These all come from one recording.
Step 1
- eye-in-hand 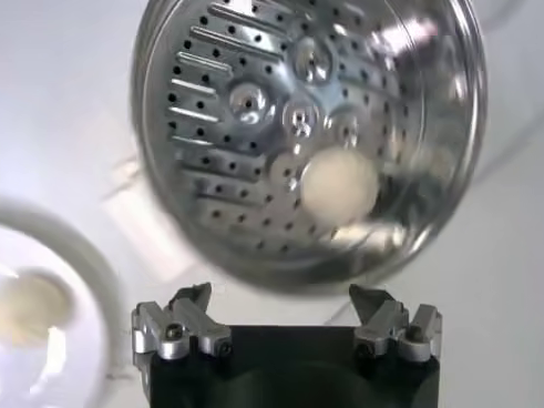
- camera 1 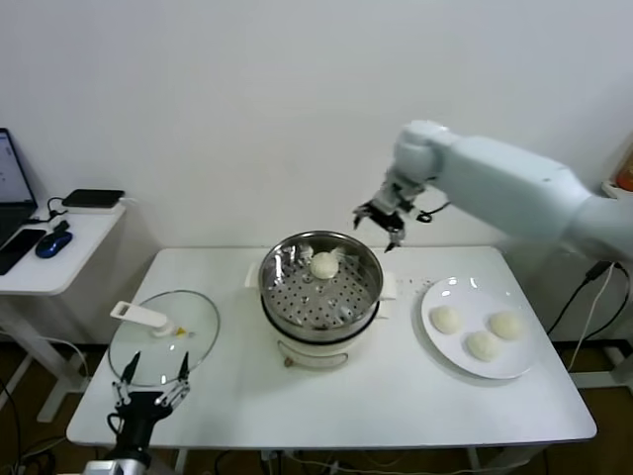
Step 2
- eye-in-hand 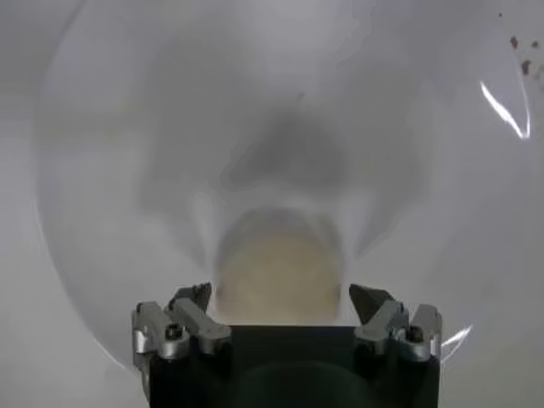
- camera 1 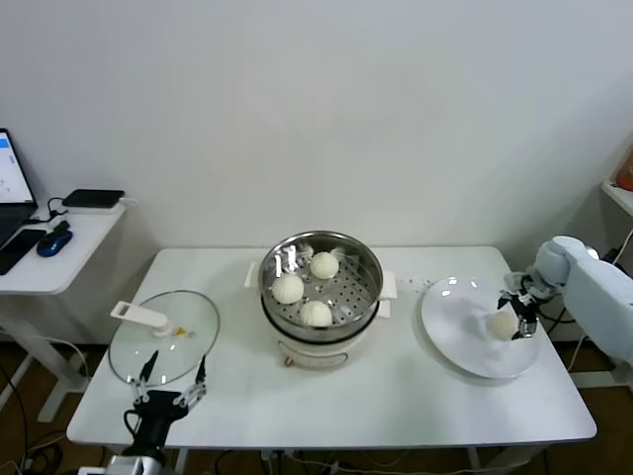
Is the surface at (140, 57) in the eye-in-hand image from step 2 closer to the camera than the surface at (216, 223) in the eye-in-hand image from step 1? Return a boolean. true
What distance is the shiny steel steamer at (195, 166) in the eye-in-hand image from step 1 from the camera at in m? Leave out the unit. 0.325
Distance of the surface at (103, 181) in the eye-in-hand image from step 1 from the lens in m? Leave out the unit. 0.432
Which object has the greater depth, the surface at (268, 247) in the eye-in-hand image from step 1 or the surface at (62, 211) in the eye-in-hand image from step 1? surface at (62, 211) in the eye-in-hand image from step 1
